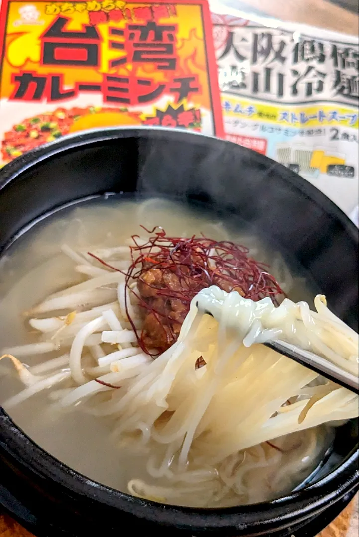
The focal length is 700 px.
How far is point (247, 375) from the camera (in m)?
0.25
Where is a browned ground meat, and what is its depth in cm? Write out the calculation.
Location: (165, 306)
Edge pixels: (150, 348), (182, 266)
Apparent size = √((182 − 150)² + (348 − 266)²) = 88 px
True size ≈ 3.5 cm
Distance = focal length × true size ÷ apparent size = 700 × 3.5 ÷ 88 = 27.8 cm
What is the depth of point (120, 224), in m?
0.34
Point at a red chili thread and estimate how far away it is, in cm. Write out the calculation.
Location: (193, 272)
Edge pixels: (91, 256), (267, 270)
Apparent size = √((267 − 91)² + (270 − 256)²) = 177 px
True size ≈ 7.6 cm
Distance = focal length × true size ÷ apparent size = 700 × 7.6 ÷ 177 = 30.1 cm
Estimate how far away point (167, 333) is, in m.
0.27
